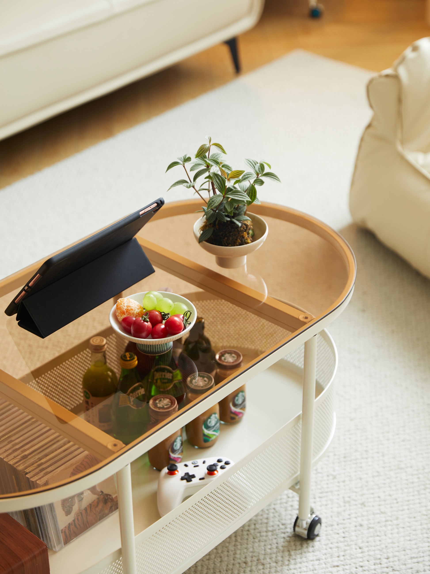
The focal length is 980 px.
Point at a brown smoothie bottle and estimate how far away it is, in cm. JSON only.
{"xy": [237, 396], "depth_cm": 174.1}
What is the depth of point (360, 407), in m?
2.078
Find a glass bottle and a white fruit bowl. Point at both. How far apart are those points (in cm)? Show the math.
Glass bottle: at (99, 386), depth ≈ 151.3 cm
White fruit bowl: at (149, 339), depth ≈ 154.4 cm
Difference in the image plane ≈ 10.4 cm
Depth difference = 154.4 − 151.3 = 3.1 cm
Total distance = √(difference in the image plane² + depth difference²) = √(10.4² + 3.1²) = 10.9 cm
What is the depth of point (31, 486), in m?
1.348
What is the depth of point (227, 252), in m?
1.704
